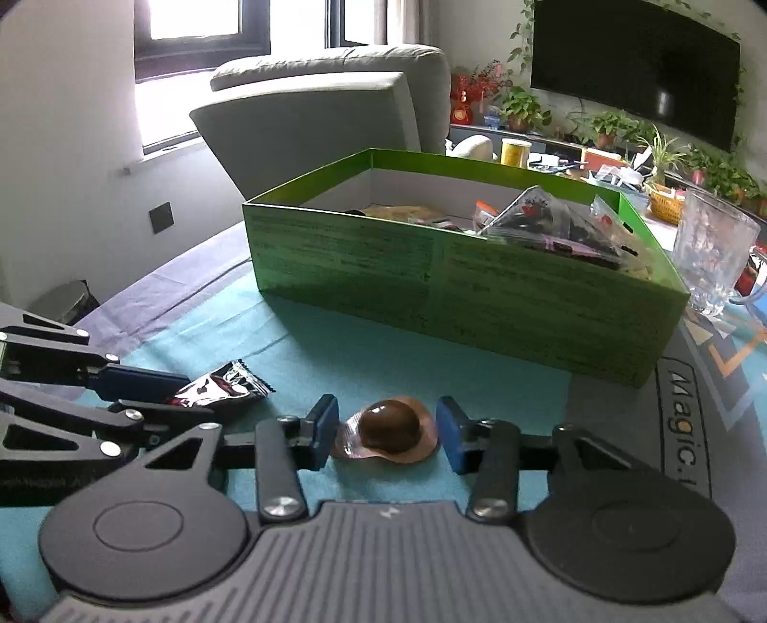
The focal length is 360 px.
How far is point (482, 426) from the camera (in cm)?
9.7
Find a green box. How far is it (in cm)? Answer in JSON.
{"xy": [507, 299], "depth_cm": 18.2}
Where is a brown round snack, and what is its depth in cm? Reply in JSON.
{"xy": [389, 424], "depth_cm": 14.8}
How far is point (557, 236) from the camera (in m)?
0.146
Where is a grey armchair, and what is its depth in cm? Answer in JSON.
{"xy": [281, 118], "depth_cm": 62.4}
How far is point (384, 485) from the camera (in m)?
0.137
